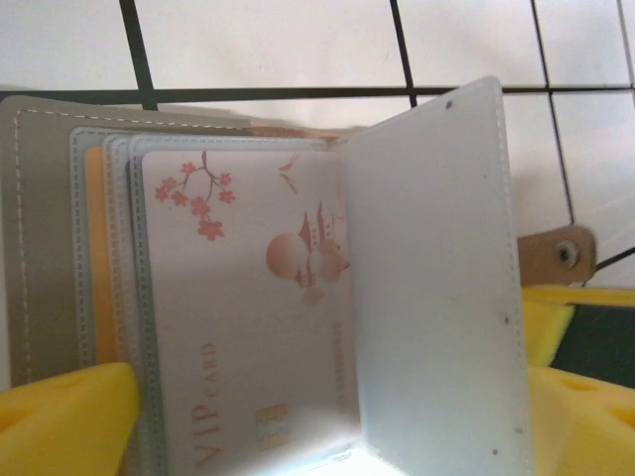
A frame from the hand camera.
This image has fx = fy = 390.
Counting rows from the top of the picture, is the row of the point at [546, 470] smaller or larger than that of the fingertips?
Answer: larger
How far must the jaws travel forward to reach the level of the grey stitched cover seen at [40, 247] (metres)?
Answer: 0.011m
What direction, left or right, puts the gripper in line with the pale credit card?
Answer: left
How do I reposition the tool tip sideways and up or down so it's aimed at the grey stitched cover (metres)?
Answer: 0.065m left; 0.031m up
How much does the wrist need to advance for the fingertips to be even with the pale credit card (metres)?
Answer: 0.013m
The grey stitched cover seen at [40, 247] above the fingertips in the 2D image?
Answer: yes
